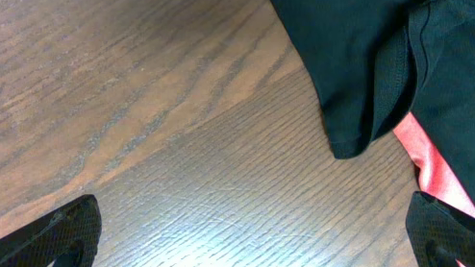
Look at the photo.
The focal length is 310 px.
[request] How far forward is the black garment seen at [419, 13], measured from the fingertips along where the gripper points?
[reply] ~17.2 cm.
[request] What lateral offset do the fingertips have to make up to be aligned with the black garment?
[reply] Right 12.7 cm.
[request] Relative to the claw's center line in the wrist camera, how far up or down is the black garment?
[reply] Up 3.7 cm.
